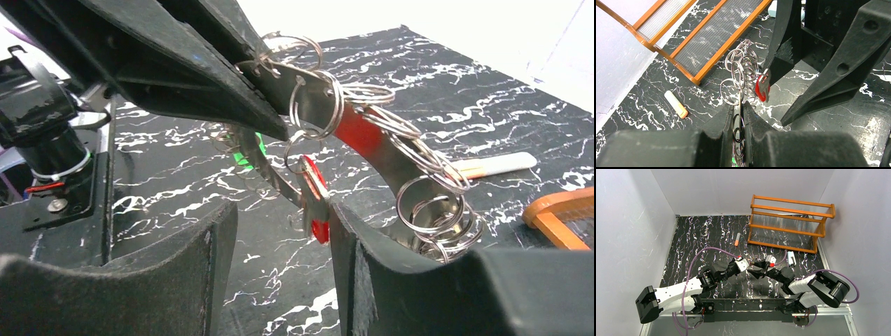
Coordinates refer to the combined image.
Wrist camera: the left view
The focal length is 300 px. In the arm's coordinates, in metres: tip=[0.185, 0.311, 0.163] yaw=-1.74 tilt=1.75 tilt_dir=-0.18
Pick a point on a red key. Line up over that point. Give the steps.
Red key: pixel (319, 189)
Spot straight below the gripper: (281, 207)
Offset right in the image ~ 0.017 m
Offset up in the image ~ -0.013 m (measured in the arm's xy plane; from this camera angle, the point appears above the landing spot)
Image right, in the arm's axes = (cos(yaw), sin(yaw)) = (cos(-1.74), sin(-1.74)) = (-0.168, -0.986)
Image up, in the arm's axes = (-sin(yaw), cos(yaw)) = (0.986, -0.168)
Move = offset right * image right + offset up * image up = 0.017 * (-0.168, -0.986) + (-0.013) * (0.986, -0.168) = (-0.016, -0.015) m
Target = tip + move = (0.185, 0.311) + (-0.016, -0.015) = (0.169, 0.296) m
Distance to move = sqrt((-0.016)**2 + (-0.015)**2) = 0.022 m
Lined up already (within 0.02 m)? 0.022 >= 0.02, so no
